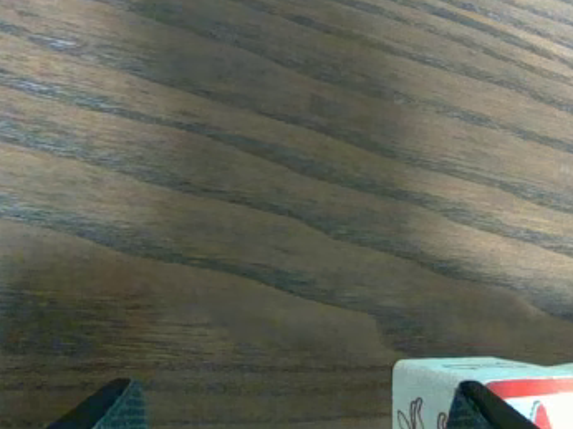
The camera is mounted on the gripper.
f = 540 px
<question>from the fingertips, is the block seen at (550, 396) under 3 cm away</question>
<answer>No</answer>
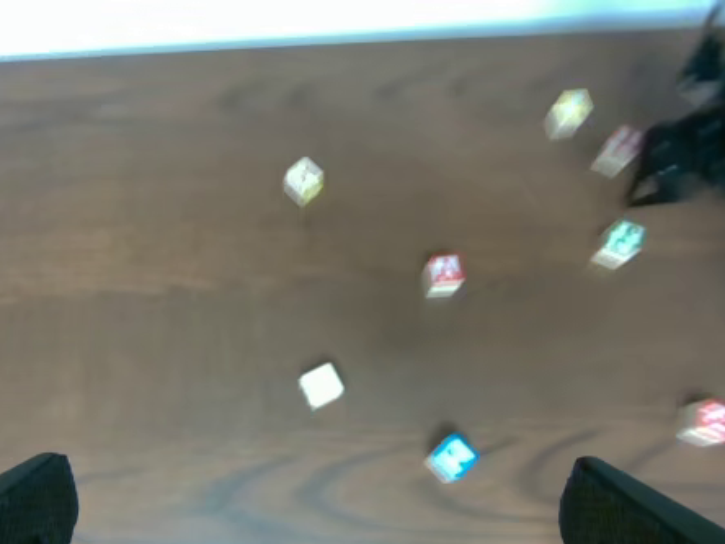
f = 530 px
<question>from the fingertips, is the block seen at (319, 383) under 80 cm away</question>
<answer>Yes</answer>
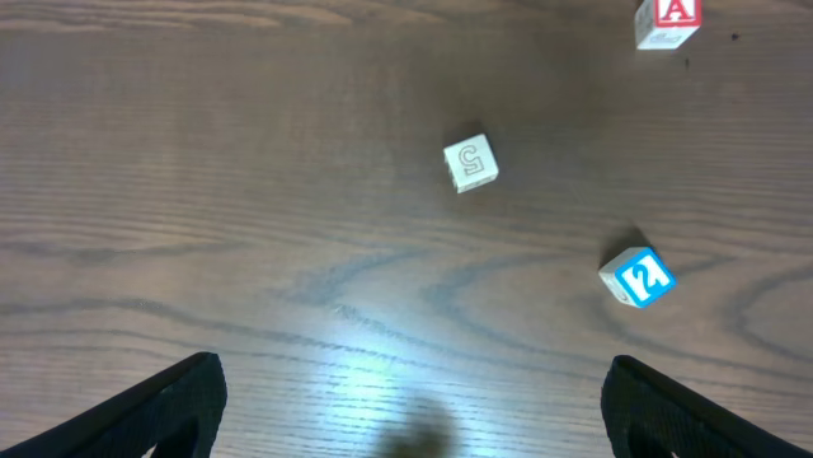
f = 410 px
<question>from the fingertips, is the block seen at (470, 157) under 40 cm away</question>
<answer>Yes</answer>
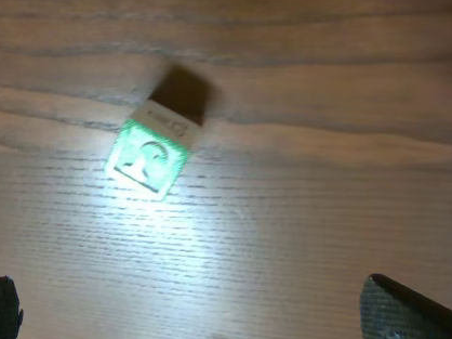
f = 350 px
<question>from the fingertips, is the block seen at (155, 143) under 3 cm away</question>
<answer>No</answer>
